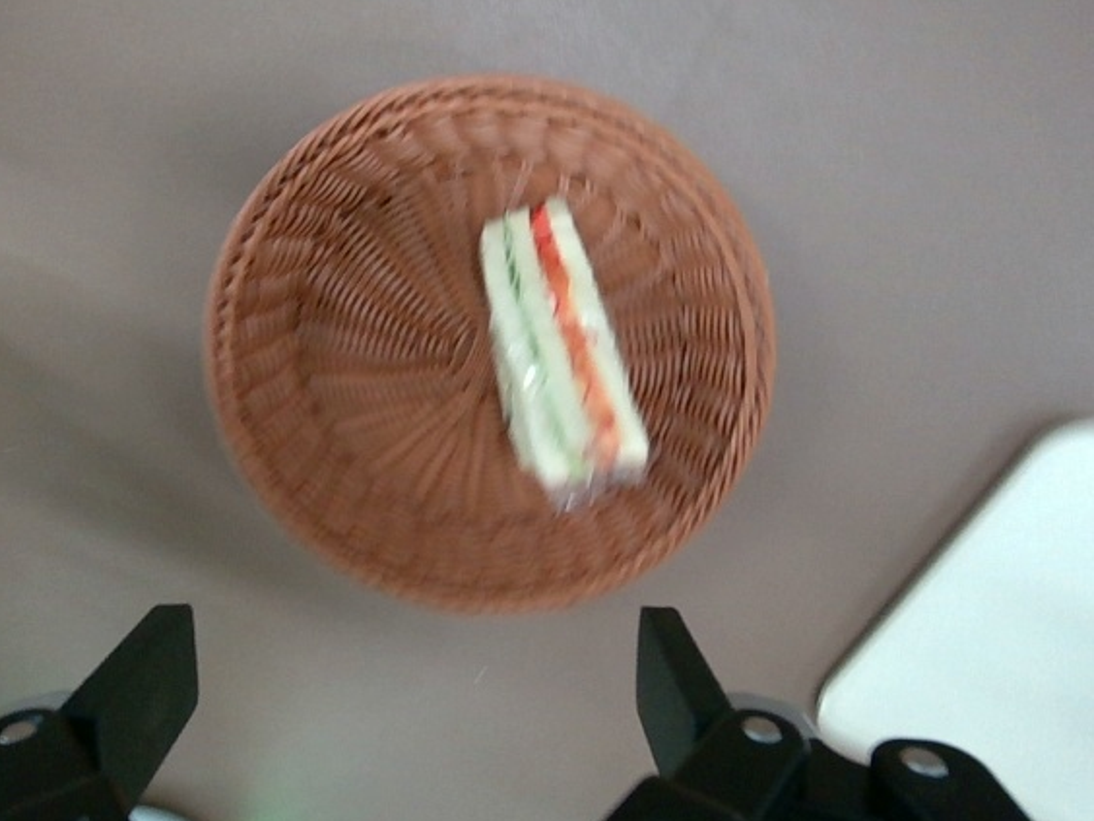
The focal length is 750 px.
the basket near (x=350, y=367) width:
289 mm
